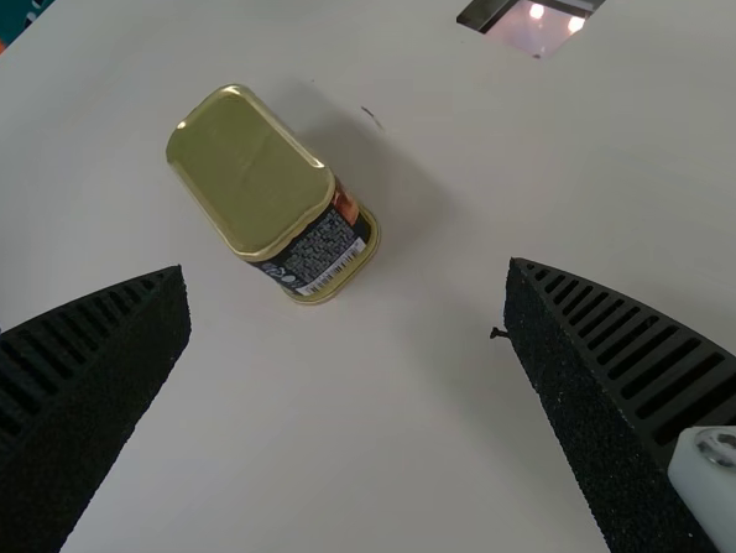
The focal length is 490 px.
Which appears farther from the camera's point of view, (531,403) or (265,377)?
(265,377)

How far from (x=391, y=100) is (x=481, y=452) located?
7.05 inches

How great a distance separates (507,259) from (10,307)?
307 millimetres

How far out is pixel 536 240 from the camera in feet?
0.656

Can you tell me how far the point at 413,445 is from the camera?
188 mm

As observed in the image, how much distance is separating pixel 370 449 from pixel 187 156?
0.499 ft

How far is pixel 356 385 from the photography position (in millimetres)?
206

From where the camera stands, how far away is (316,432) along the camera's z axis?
8.07 inches

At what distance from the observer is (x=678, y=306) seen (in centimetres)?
17.1

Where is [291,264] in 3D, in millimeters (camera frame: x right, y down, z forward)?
(-31, -5, 197)

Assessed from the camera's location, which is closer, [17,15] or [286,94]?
[286,94]

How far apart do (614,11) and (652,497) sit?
23.9 cm

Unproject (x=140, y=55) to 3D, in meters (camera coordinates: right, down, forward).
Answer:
(-0.170, -0.165, 0.364)

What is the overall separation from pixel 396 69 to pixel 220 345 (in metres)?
0.172

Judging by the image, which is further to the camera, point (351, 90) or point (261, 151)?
point (351, 90)

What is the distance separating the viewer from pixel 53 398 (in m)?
0.075

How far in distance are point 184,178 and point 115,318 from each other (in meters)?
0.135

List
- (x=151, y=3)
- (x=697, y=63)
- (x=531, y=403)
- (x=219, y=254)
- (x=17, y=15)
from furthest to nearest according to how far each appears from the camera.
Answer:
(x=17, y=15)
(x=151, y=3)
(x=219, y=254)
(x=697, y=63)
(x=531, y=403)

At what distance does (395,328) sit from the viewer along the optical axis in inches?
8.23

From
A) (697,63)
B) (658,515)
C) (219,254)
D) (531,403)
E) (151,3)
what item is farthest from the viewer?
(151,3)

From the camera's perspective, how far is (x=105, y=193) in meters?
0.317

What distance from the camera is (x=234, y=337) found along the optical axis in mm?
238

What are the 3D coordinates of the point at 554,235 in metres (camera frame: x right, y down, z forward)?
(0.077, -0.017, 0.198)
